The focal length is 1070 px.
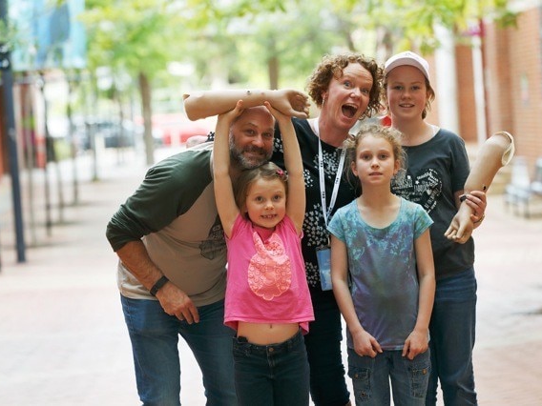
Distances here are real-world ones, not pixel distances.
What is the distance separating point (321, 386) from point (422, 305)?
0.75m

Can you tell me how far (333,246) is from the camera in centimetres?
443

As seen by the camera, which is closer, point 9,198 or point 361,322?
point 361,322

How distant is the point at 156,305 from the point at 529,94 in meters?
16.2

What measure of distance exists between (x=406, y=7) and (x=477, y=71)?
34.0 ft

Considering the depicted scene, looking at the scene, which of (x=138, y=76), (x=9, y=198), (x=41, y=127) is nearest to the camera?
(x=9, y=198)

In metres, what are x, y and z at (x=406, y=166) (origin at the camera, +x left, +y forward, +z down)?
(-0.58, 4.58, -0.16)

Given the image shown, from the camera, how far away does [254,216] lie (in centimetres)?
421

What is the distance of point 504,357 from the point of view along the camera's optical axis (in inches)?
308

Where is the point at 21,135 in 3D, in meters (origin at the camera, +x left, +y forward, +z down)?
(6.26, 26.95, -1.69)

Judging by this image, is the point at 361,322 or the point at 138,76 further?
the point at 138,76

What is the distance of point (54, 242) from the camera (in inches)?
681

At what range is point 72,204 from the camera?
77.9ft

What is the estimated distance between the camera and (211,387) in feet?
15.3

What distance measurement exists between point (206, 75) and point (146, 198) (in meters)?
52.7

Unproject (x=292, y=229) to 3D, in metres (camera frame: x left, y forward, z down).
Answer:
(-0.09, 4.27, 0.10)

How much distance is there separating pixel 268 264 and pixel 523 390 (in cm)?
333

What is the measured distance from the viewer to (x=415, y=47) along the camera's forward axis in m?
24.5

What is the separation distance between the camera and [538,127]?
19.0 meters

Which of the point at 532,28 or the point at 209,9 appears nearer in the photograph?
the point at 209,9

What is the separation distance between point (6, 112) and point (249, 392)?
11.0 meters

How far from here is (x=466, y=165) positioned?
184 inches

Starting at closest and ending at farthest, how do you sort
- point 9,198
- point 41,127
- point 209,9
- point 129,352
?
point 129,352
point 209,9
point 9,198
point 41,127
